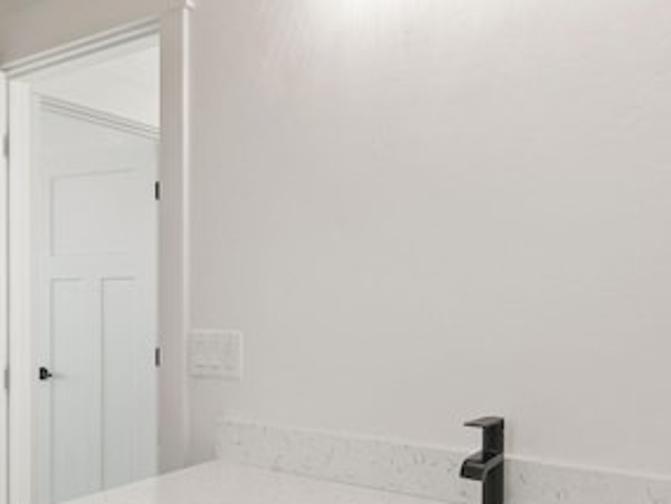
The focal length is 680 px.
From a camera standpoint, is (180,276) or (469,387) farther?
(180,276)

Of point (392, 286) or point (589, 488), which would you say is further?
point (392, 286)

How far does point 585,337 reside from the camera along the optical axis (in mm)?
1240

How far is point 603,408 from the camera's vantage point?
121 centimetres

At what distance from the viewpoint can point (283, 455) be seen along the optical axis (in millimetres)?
1543

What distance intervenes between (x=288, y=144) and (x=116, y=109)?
1539mm

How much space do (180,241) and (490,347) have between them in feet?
2.83

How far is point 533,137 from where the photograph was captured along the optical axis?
51.8 inches

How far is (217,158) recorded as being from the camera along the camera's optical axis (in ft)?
5.69

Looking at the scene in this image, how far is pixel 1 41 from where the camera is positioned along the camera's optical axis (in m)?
2.25

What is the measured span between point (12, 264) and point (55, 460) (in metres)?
1.20

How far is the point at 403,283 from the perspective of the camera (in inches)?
56.3

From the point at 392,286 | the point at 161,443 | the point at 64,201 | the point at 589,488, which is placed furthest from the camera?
the point at 64,201

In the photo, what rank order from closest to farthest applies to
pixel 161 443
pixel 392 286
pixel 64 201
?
pixel 392 286
pixel 161 443
pixel 64 201

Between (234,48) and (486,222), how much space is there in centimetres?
80

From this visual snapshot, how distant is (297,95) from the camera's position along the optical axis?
5.28 feet

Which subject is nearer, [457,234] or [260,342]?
[457,234]

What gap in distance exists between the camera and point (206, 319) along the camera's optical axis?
5.66ft

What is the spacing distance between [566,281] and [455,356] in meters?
0.26

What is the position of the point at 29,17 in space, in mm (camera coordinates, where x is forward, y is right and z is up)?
(2163, -979, 742)

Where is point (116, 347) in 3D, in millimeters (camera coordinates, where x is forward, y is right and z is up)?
(2975, -983, -431)

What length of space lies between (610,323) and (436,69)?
61cm

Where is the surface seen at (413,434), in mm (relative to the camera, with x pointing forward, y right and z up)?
(1394, 157, -378)
